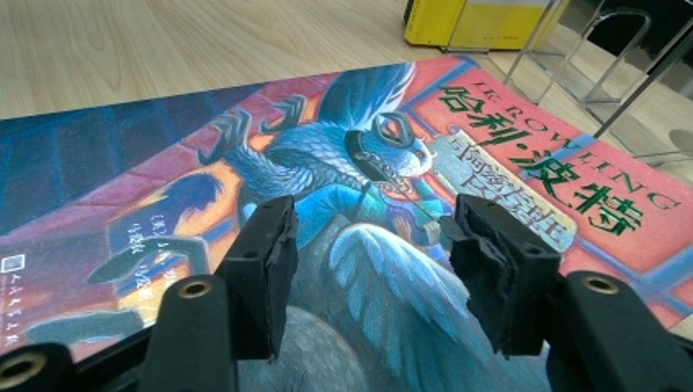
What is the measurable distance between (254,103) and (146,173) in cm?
5.8

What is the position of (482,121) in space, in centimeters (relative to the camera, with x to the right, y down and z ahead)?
(6.9, -3.7, 17.8)

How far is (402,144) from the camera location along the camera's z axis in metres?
0.161

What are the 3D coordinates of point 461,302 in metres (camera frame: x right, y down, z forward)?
(0.037, 0.034, 0.114)

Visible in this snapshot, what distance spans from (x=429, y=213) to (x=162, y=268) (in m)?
0.094

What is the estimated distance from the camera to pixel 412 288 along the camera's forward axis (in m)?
0.115

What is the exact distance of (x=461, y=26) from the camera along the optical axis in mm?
314

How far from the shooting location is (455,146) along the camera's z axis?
164mm

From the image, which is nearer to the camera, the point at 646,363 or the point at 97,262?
the point at 646,363

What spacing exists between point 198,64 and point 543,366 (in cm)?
26.3

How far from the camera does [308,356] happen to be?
9.8 centimetres

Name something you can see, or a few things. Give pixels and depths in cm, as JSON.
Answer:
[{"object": "cover", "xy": [368, 164], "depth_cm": 15.0}]

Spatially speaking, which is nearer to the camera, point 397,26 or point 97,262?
point 97,262

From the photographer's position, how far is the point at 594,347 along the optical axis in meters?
0.052

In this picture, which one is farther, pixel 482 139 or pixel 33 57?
pixel 33 57

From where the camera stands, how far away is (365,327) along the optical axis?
0.105 metres

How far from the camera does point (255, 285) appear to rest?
67 millimetres

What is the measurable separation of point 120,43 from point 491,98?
0.835 ft
